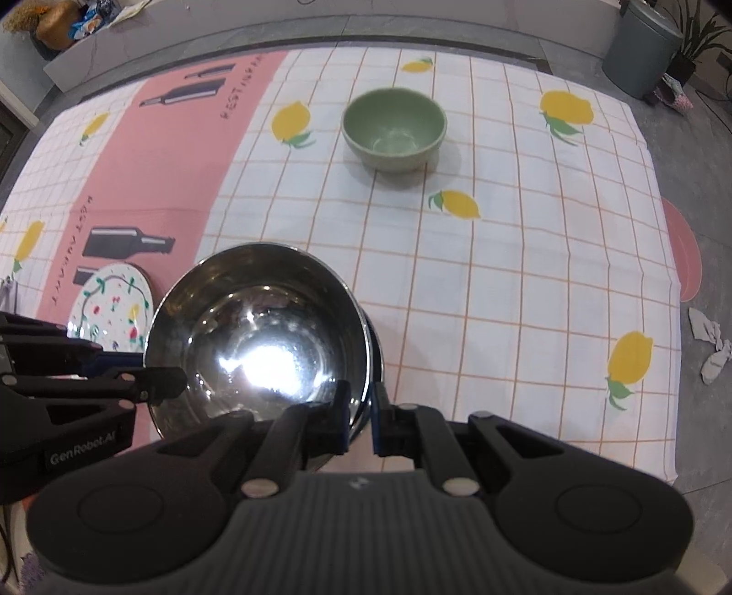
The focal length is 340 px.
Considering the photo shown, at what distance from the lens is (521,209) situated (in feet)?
1.004

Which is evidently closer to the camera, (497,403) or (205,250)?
(497,403)

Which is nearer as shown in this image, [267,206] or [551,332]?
[551,332]

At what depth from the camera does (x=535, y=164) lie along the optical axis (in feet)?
1.046

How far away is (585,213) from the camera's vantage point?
299mm

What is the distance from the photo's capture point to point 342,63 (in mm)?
386

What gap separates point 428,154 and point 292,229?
0.481ft

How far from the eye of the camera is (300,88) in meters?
0.378

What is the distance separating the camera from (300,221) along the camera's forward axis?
0.323 meters

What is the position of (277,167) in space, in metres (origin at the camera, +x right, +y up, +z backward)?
(-0.093, 0.153, -0.345)

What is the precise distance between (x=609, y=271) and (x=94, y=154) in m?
0.754

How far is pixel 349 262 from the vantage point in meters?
0.307

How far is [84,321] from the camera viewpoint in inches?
11.68

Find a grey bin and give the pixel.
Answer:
(650, 48)

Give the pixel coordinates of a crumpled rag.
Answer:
(711, 368)

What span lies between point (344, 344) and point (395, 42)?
4.174 ft

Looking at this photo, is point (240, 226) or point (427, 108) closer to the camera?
point (427, 108)

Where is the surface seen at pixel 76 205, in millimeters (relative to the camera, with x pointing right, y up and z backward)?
(-447, 160, -379)

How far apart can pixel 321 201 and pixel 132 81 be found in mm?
1710
